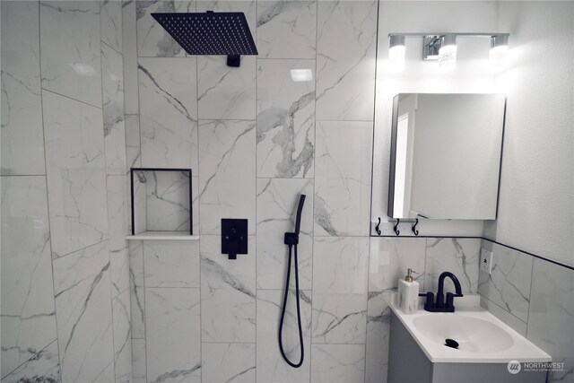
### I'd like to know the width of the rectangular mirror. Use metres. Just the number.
0.53

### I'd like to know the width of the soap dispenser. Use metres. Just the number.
0.09

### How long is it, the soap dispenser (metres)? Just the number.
0.20

